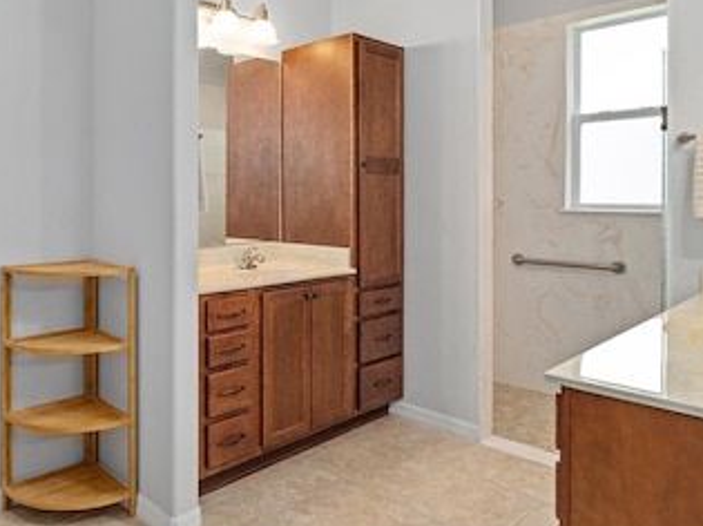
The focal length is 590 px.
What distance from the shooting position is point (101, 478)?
2.46 meters

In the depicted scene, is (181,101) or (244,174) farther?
(244,174)

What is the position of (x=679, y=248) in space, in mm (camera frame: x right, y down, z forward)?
(1258, -75, 2567)

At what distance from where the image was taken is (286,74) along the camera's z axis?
10.7 ft

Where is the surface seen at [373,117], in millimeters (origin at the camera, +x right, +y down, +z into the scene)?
(102, -800, 3194)

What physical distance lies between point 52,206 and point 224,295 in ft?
2.76

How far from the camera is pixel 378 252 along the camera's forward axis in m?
3.32

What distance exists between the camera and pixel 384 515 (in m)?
2.48

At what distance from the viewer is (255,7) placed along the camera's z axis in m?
3.13

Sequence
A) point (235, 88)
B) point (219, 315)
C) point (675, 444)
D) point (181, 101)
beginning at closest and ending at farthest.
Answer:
1. point (675, 444)
2. point (181, 101)
3. point (219, 315)
4. point (235, 88)

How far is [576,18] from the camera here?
12.7 feet

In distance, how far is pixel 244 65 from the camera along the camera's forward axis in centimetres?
315

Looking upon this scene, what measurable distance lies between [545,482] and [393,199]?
1545 mm

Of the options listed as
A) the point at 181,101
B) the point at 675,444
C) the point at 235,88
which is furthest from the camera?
the point at 235,88

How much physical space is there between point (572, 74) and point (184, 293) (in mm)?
3010

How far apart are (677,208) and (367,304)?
4.82 ft

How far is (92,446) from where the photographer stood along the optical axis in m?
2.59

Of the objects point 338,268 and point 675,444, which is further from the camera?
point 338,268

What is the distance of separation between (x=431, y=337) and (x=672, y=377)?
212 cm

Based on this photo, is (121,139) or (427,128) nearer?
(121,139)

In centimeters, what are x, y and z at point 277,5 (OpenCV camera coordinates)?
(-44, -152, 332)

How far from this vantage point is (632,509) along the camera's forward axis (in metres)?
1.31

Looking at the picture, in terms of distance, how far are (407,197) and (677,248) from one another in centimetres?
137
